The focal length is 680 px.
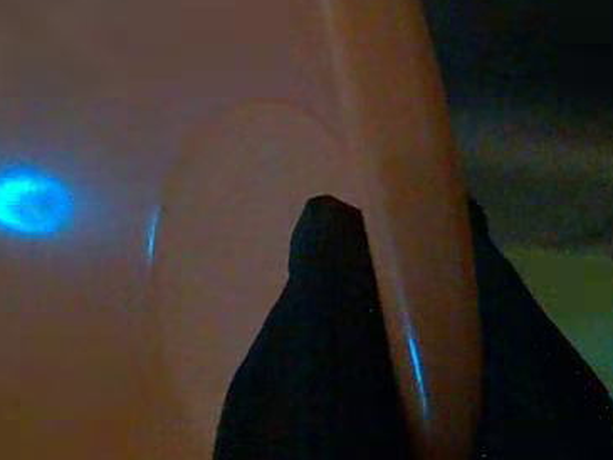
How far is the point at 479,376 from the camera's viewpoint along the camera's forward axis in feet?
0.20

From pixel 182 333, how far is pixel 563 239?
210 mm

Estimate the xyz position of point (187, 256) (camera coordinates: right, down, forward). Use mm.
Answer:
(-30, 6, 174)

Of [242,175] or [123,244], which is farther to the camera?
[123,244]

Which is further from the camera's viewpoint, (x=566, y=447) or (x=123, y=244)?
(x=123, y=244)

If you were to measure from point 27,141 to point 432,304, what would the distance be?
0.540ft

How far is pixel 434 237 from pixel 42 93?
157 mm

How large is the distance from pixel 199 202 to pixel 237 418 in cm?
10.6

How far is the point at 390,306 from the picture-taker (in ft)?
0.21

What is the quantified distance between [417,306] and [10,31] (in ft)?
0.53

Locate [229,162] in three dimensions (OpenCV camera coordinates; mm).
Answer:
(-18, -16, 156)

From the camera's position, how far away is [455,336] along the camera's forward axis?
0.205 feet

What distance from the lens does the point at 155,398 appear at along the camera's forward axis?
18.0cm

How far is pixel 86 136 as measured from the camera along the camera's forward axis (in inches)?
7.42

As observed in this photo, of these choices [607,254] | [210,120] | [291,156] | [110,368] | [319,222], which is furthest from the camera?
[607,254]

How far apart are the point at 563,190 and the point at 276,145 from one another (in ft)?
0.75

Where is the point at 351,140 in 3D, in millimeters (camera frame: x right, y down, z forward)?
(5, -9, 65)

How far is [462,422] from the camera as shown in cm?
6.1

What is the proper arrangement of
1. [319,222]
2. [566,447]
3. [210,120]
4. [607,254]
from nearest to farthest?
[566,447] → [319,222] → [210,120] → [607,254]

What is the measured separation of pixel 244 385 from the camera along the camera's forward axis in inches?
2.72

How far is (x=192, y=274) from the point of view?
0.17 meters

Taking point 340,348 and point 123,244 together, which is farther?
point 123,244

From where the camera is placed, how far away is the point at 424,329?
62mm
